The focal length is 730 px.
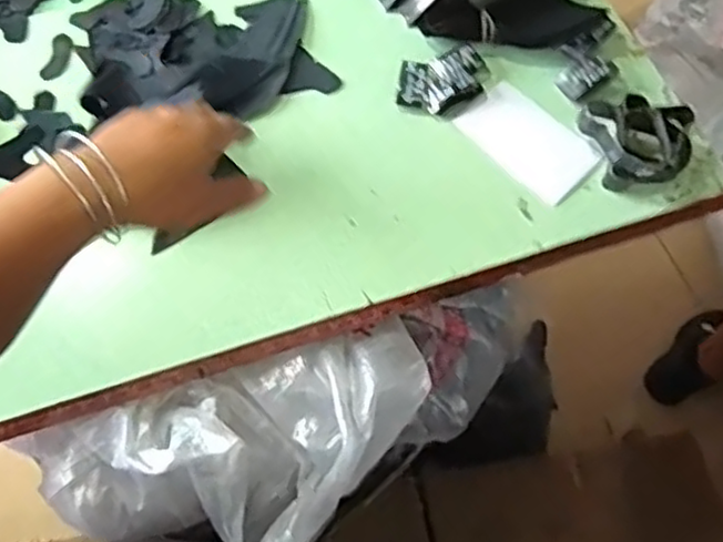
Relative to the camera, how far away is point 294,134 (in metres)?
0.88

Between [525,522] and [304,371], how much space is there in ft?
2.33

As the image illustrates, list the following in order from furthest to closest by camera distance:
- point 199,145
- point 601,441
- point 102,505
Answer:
1. point 601,441
2. point 102,505
3. point 199,145

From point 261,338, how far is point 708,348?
3.391 ft

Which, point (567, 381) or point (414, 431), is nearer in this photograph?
point (414, 431)

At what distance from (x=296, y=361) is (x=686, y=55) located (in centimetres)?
125.6

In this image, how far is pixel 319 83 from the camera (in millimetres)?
920

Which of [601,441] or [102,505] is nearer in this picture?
[102,505]

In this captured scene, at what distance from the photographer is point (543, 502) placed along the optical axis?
4.478 feet

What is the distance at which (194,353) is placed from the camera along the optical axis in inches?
30.59

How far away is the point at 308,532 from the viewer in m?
0.83

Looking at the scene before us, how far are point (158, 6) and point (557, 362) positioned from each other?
1.14 m

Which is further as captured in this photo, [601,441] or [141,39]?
[601,441]

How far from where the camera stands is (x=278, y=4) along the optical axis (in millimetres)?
957

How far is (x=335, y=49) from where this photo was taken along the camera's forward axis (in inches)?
37.15

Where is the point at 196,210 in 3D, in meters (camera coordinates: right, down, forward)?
(-0.107, -0.040, 0.458)

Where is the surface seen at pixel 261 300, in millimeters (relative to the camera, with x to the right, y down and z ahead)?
(-114, 31, 808)

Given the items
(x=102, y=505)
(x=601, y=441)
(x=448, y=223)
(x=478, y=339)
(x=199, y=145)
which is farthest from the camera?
(x=601, y=441)

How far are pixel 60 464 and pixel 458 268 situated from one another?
478mm

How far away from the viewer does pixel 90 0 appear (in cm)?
92.8

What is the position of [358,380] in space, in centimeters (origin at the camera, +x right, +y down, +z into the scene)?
(-0.7, 11.6, 82.5)

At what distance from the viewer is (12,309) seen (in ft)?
1.28

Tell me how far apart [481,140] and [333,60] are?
0.22 meters
